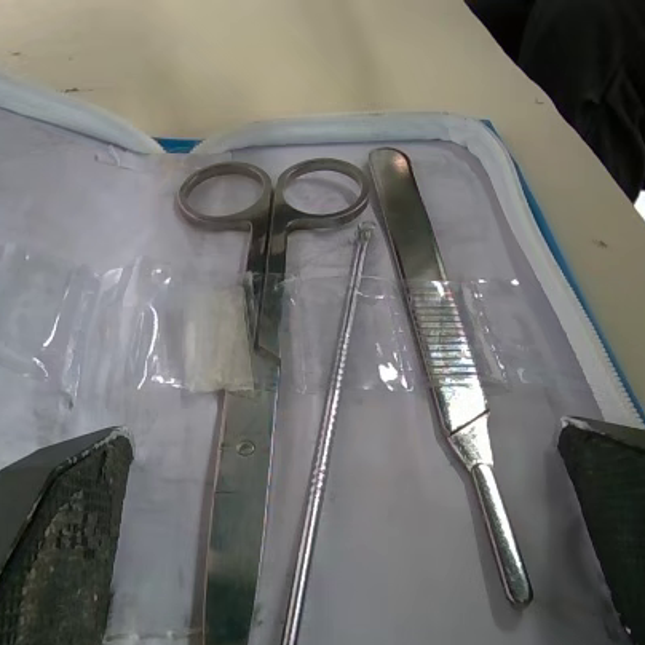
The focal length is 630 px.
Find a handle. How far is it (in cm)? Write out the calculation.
Location: (500, 530)
Endpoints: (478, 463), (523, 605)
Apparent size = sqrt((523 - 478)^2 + (605 - 463)^2) = 149 px
True size: about 2.3 cm
Depth = focal length * true size / apparent size = 630 * 2.3 / 149 = 9.7 cm
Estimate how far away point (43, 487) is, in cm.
7.0
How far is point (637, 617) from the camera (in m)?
0.079
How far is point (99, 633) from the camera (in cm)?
8.2
